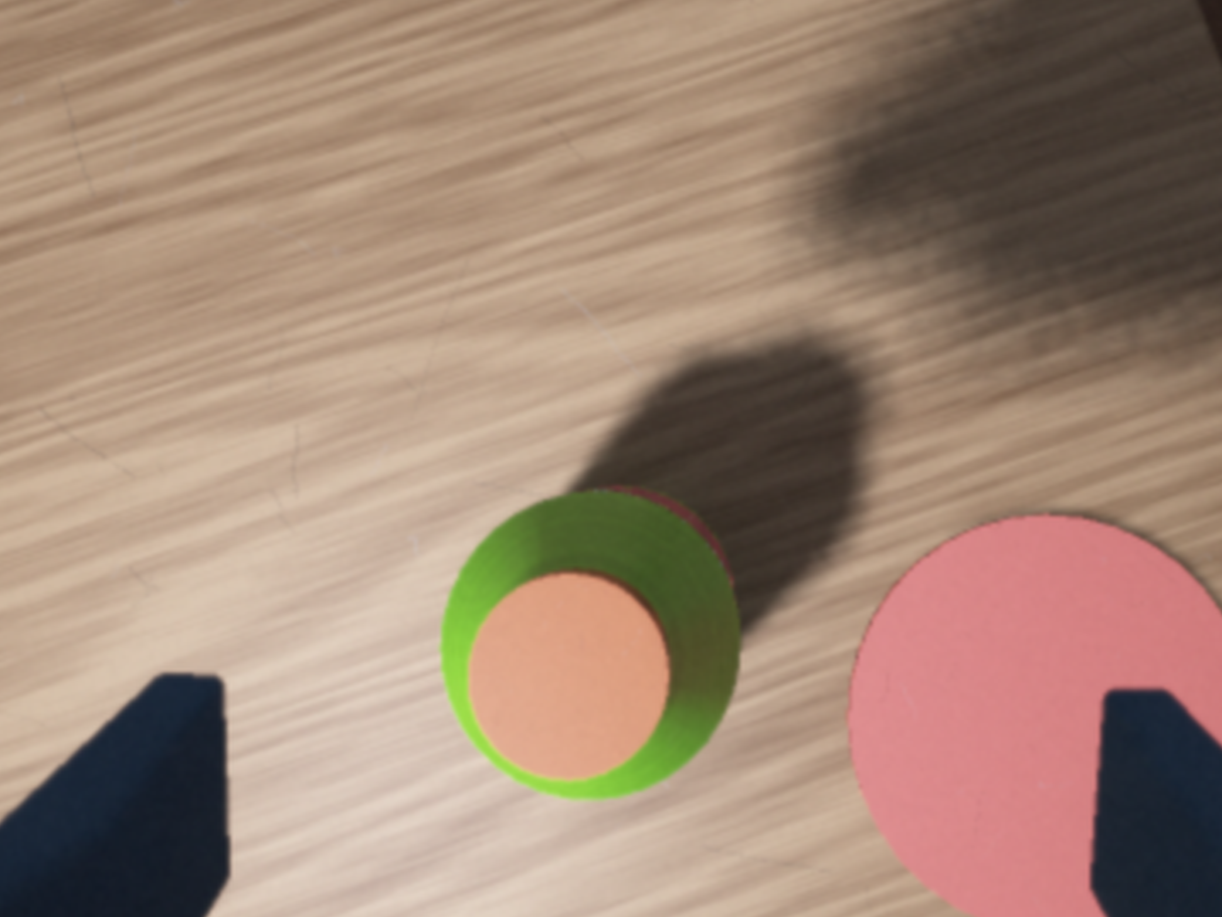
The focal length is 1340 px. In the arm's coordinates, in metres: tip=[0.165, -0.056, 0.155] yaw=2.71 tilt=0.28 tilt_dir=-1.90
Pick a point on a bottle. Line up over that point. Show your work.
Bottle: pixel (592, 643)
Going straight down, the gripper lands at: (686, 644)
Error right in the picture ≈ -0.014 m
Error up in the picture ≈ 0.004 m
Picture right, in the arm's axes = (cos(yaw), sin(yaw)) = (cos(2.71), sin(2.71)) = (-0.908, 0.418)
Picture up, in the arm's axes = (-sin(yaw), cos(yaw)) = (-0.418, -0.908)
Move = error right × picture right + error up × picture up = -0.014 × (-0.908, 0.418) + 0.004 × (-0.418, -0.908) = (0.011, -0.009) m
New position = tip + move = (0.165, -0.056) + (0.011, -0.009) = (0.176, -0.065) m
Length of the move = √(0.011² + (-0.009)²) = 0.014 m
Lined up to begin with (within 0.02 m)? 0.014 < 0.02, so yes
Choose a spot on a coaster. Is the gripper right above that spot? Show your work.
Coaster: pixel (1023, 701)
Going straight down, the gripper lands at: (686, 644)
Error right in the picture ≈ 0.078 m
Error up in the picture ≈ -0.024 m
Picture right, in the arm's axes = (cos(yaw), sin(yaw)) = (cos(2.71), sin(2.71)) = (-0.908, 0.418)
Picture up, in the arm's axes = (-sin(yaw), cos(yaw)) = (-0.418, -0.908)
Move = error right × picture right + error up × picture up = 0.078 × (-0.908, 0.418) + (-0.024) × (-0.418, -0.908) = (-0.061, 0.054) m
New position = tip + move = (0.165, -0.056) + (-0.061, 0.054) = (0.104, -0.002) m
Length of the move = √((-0.061)² + 0.054²) = 0.081 m
Lined up (within 0.02 m)? 0.081 ≥ 0.02, so no
